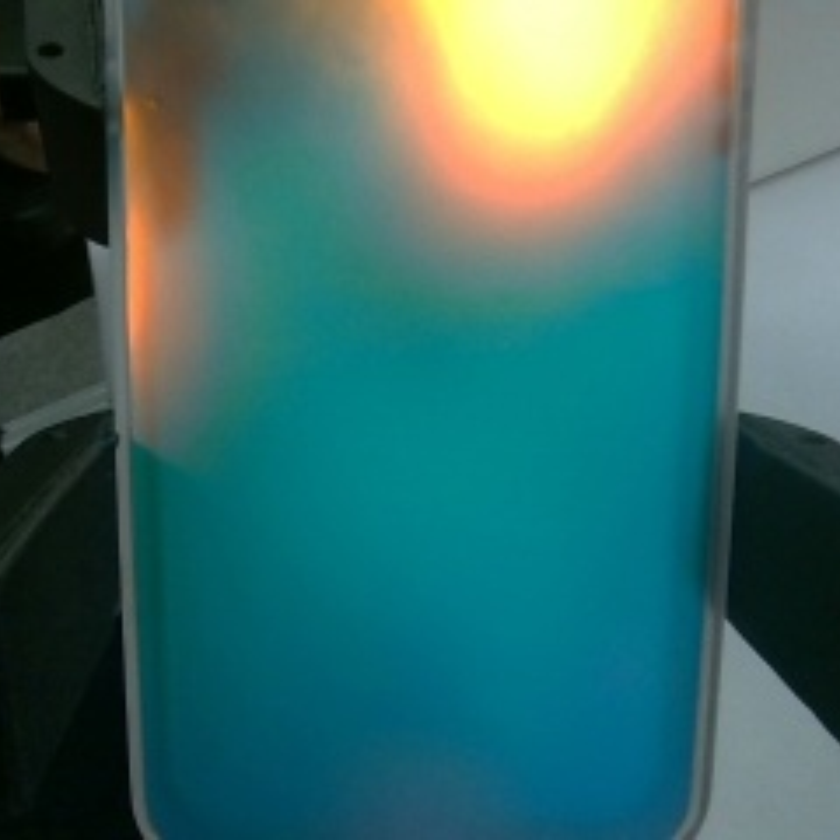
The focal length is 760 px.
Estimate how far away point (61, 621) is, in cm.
7.2
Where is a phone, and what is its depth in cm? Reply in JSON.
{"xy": [418, 302], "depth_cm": 8.1}
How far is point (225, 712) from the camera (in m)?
0.078
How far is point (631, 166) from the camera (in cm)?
8.0
